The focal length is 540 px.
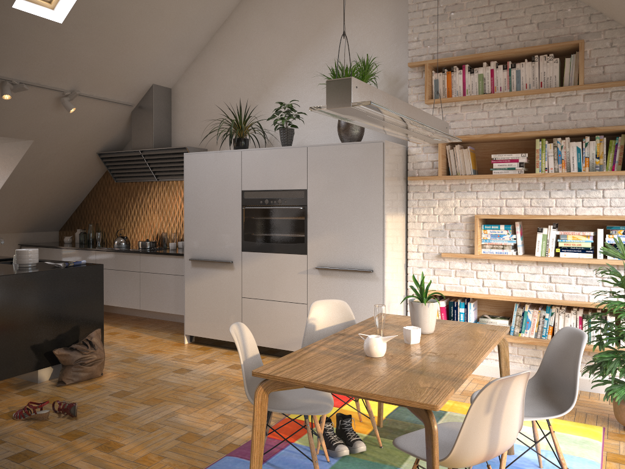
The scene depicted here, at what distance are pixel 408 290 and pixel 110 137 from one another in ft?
14.0

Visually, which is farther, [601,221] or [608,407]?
[601,221]

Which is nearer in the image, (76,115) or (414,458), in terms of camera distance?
(414,458)

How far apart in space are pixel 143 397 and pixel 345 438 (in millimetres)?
1725

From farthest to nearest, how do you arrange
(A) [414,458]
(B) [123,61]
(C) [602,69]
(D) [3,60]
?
1. (B) [123,61]
2. (D) [3,60]
3. (C) [602,69]
4. (A) [414,458]

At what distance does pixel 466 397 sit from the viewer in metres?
4.08

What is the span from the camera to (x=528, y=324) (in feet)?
14.8

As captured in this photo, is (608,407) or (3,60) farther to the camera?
(3,60)

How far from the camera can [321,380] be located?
2143 millimetres

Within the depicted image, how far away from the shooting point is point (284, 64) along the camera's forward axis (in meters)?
5.96

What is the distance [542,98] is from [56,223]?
6.53 metres

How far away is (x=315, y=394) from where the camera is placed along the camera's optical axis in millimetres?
2906

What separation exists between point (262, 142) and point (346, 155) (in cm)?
166

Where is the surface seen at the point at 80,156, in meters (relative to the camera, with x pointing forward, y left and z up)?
(6.83, 2.92, 0.70)

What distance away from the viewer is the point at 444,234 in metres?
4.80

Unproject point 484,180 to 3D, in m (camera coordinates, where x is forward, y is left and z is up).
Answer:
(4.63, -1.48, 0.27)

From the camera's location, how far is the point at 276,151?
200 inches

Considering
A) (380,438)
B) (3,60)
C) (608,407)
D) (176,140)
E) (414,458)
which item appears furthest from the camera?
(176,140)

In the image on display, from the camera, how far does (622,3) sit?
367 centimetres

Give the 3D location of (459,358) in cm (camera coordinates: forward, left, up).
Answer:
(246, -67, -67)

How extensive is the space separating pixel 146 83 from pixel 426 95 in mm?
3456

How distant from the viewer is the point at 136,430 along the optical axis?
3.49m

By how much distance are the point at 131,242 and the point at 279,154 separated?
3.11m
